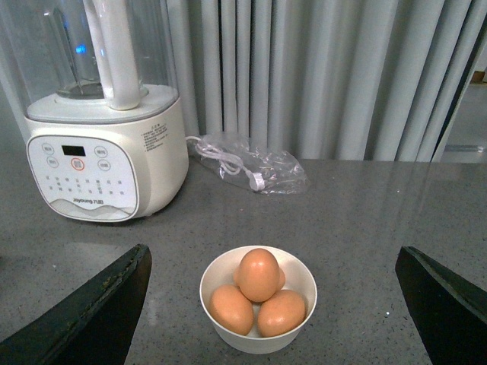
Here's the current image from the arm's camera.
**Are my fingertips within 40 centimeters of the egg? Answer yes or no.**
yes

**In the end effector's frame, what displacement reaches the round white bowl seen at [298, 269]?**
right by 5 centimeters; down by 18 centimeters; forward by 17 centimeters

